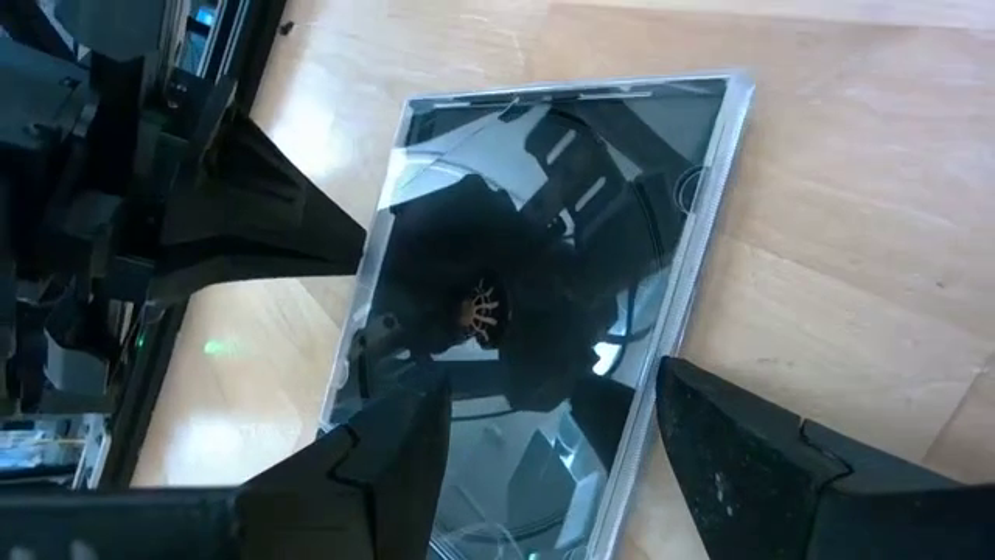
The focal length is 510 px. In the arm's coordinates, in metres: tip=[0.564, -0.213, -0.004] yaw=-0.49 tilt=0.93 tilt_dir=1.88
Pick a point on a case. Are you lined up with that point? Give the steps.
Case: pixel (548, 209)
Where the gripper would land if lowered straight down: (594, 377)
Offset right in the picture ≈ -0.012 m
Offset up in the picture ≈ 0.047 m
Picture right, in the arm's axes = (cos(yaw), sin(yaw)) = (cos(-0.49), sin(-0.49)) = (0.882, -0.471)
Picture up, in the arm's axes = (-sin(yaw), cos(yaw)) = (0.471, 0.882)
Move = offset right × picture right + offset up × picture up = -0.012 × (0.882, -0.471) + 0.047 × (0.471, 0.882) = (0.012, 0.047) m
Goal = tip + move = (0.564, -0.213) + (0.012, 0.047) = (0.576, -0.166) m
Length of the move = √(0.012² + 0.047²) = 0.049 m
Lined up (within 0.02 m)? 0.049 ≥ 0.02, so no
